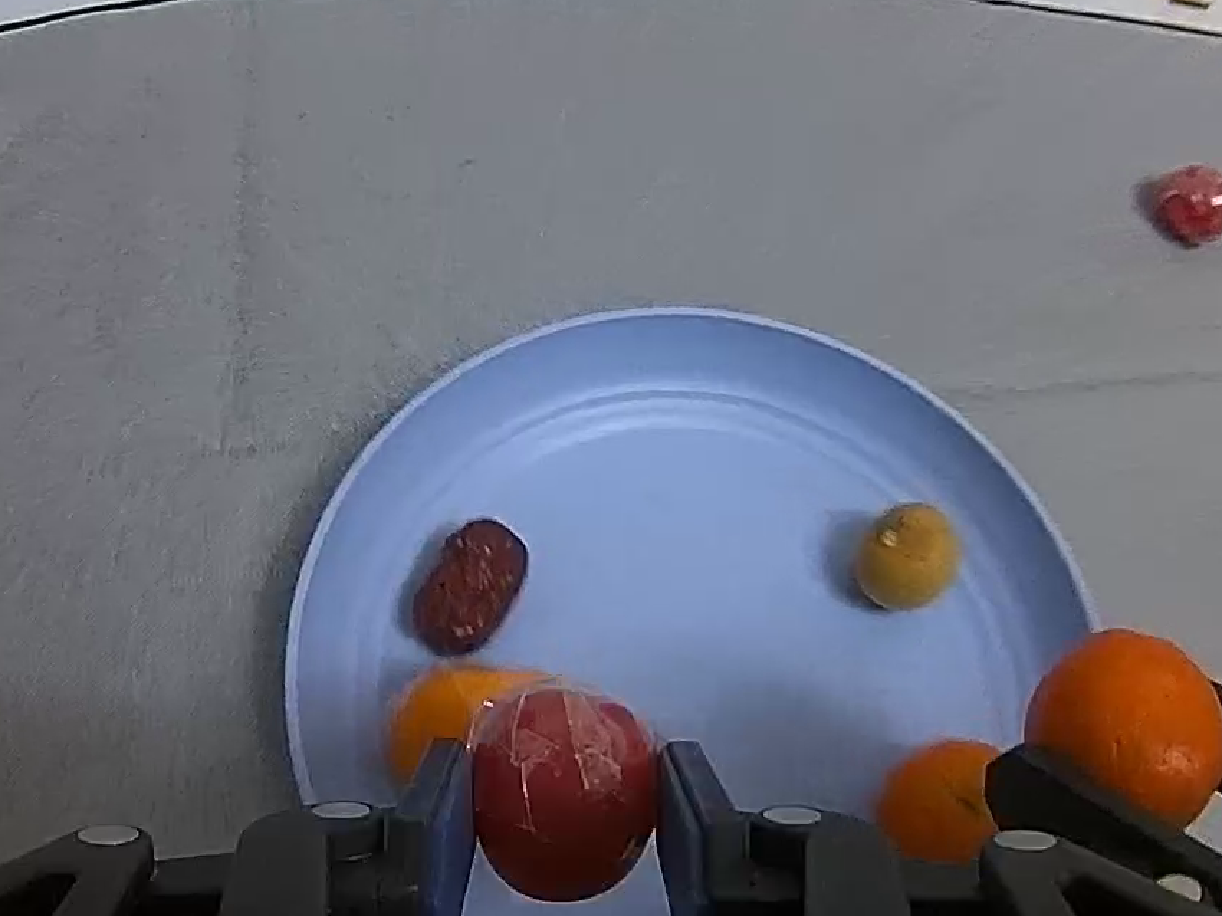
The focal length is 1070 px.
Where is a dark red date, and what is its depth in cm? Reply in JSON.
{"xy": [470, 584], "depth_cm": 24.4}
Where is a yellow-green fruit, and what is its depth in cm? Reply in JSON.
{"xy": [909, 558], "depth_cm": 25.8}
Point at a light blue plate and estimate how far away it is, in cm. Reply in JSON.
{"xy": [690, 440], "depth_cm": 28.1}
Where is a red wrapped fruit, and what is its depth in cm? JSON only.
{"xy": [564, 793], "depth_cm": 13.2}
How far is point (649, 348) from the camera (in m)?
0.281
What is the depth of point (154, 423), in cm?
27.4
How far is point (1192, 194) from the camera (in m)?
0.355
